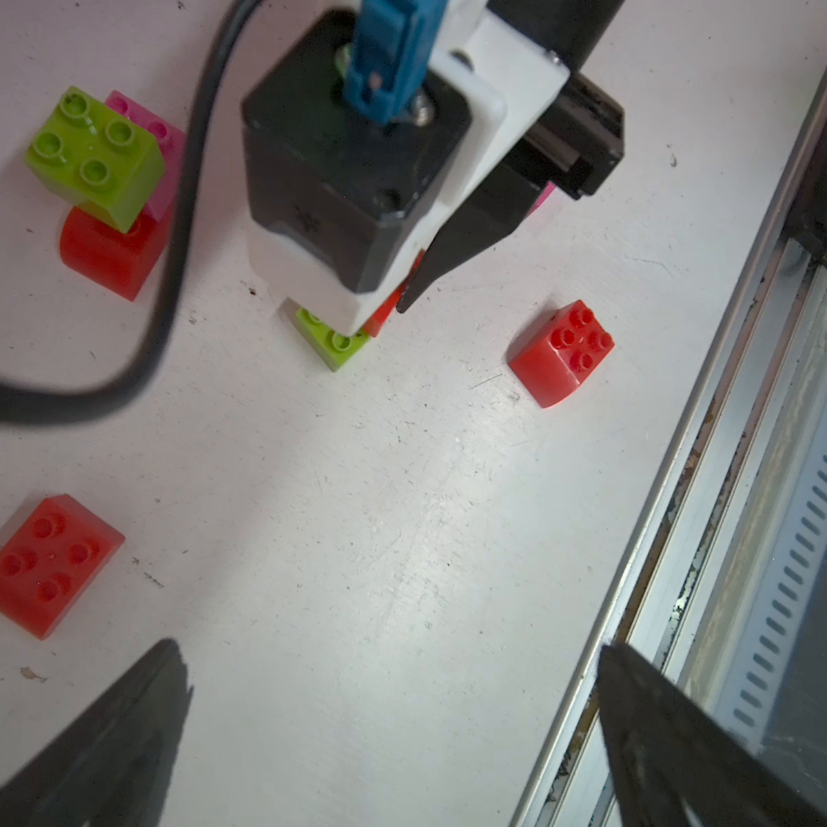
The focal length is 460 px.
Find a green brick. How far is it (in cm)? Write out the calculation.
Location: (96, 159)
Opposite edges: (70, 201), (124, 117)
Span in pixels = √((124 - 70)² + (201 - 117)²) = 100 px
Actual span ≈ 3.4 cm
Depth = focal length · actual span / span in pixels = 460 · 3.4 / 100 = 15.6 cm
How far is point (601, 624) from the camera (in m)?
0.259
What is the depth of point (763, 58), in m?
0.327
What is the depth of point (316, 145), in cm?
7.3
